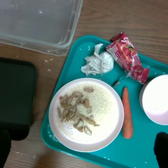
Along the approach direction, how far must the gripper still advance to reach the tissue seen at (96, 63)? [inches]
10.8
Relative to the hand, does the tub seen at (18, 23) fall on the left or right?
left
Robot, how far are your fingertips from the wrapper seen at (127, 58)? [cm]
30.5
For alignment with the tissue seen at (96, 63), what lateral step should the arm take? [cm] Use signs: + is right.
+3.2
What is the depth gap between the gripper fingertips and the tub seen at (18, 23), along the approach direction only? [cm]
33.2
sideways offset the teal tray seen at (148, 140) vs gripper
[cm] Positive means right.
+17.6
